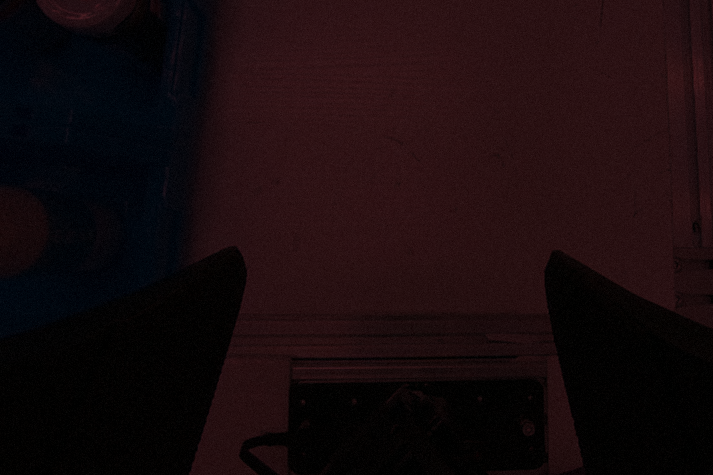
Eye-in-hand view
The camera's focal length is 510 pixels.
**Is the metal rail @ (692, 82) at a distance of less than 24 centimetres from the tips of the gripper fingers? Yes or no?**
no

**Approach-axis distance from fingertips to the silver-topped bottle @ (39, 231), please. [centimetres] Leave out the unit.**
9.2

